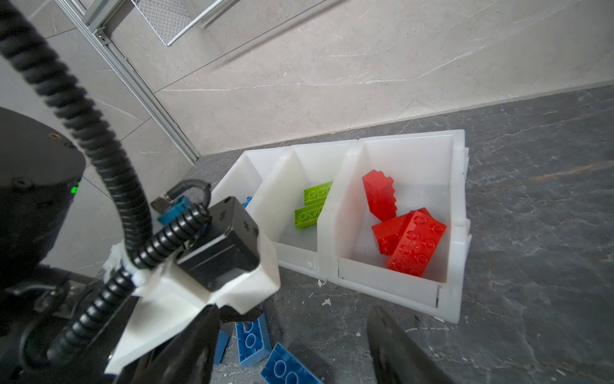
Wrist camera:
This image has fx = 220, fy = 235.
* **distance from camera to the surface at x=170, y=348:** 0.067 metres
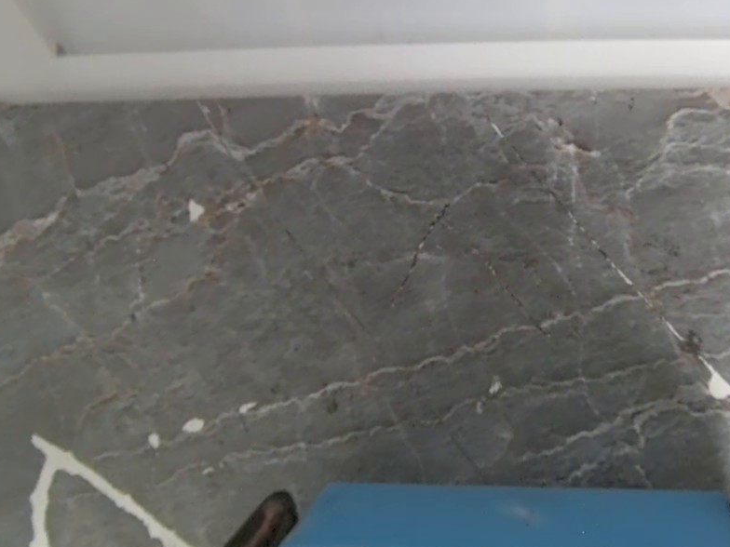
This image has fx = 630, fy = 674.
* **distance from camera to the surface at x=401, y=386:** 0.112 metres
